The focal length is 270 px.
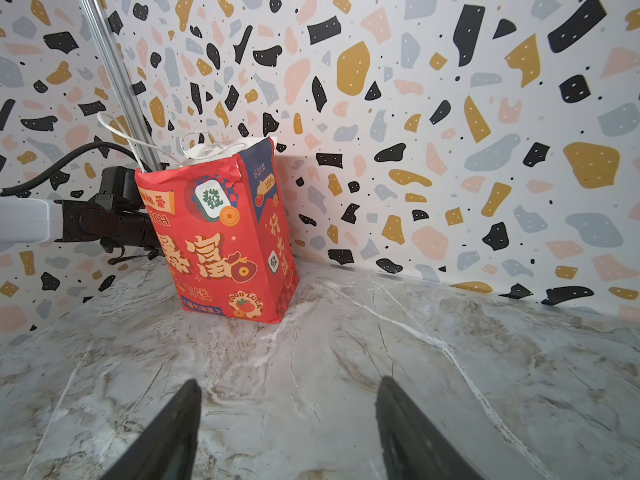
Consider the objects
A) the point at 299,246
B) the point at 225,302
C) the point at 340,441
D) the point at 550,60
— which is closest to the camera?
the point at 340,441

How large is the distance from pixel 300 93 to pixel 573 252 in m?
0.460

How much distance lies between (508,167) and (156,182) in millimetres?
479

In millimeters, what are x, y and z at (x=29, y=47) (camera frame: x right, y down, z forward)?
(-588, -366, 474)

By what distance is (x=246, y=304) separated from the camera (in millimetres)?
428

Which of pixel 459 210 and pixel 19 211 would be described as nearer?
pixel 19 211

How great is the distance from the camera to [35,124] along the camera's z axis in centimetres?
49.2

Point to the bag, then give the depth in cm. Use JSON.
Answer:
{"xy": [218, 245], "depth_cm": 37.6}

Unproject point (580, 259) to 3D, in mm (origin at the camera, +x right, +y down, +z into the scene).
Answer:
(350, 25, 410)

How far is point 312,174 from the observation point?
53.0 centimetres

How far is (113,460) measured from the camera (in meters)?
0.282

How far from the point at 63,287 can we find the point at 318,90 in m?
0.692

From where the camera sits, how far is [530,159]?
38.2 cm

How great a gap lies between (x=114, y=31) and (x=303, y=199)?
578 mm

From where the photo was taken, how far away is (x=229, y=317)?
0.461m

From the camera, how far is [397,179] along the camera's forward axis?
46.7 cm

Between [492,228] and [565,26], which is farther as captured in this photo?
[492,228]

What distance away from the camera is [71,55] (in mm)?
531
